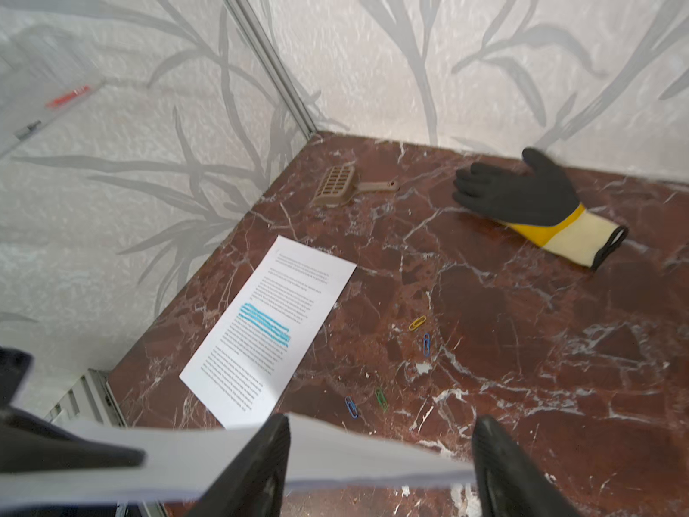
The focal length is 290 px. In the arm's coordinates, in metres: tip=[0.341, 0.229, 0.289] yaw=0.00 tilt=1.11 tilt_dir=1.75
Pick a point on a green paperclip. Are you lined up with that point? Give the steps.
Green paperclip: pixel (378, 392)
Spot straight below the gripper: (471, 466)
Gap right in the image ≈ -0.107 m
Gap up in the image ≈ 0.077 m
Image right, in the arm's axes = (cos(yaw), sin(yaw)) = (cos(0.00), sin(0.00)) = (1.000, 0.000)
Image up, in the arm's axes = (-sin(yaw), cos(yaw)) = (0.000, 1.000)
Move = gap right × image right + gap up × image up = -0.107 × (1.000, 0.000) + 0.077 × (0.000, 1.000) = (-0.107, 0.077) m
Target = tip + move = (0.341, 0.229) + (-0.107, 0.077) = (0.234, 0.306) m
Distance to move = √((-0.107)² + 0.077²) = 0.132 m
Lined up (within 0.02 m)? 0.132 ≥ 0.02, so no
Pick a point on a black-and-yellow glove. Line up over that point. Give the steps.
Black-and-yellow glove: pixel (533, 203)
Spot straight below the gripper: (471, 466)
Gap right in the image ≈ 0.138 m
Gap up in the image ≈ 0.289 m
Image right, in the arm's axes = (cos(yaw), sin(yaw)) = (cos(0.00), sin(0.00)) = (1.000, 0.000)
Image up, in the arm's axes = (-sin(yaw), cos(yaw)) = (0.000, 1.000)
Move = gap right × image right + gap up × image up = 0.138 × (1.000, 0.000) + 0.289 × (0.000, 1.000) = (0.138, 0.289) m
Target = tip + move = (0.341, 0.229) + (0.138, 0.289) = (0.479, 0.518) m
Distance to move = √(0.138² + 0.289²) = 0.320 m
Already lined up (within 0.02 m)? 0.320 ≥ 0.02, so no
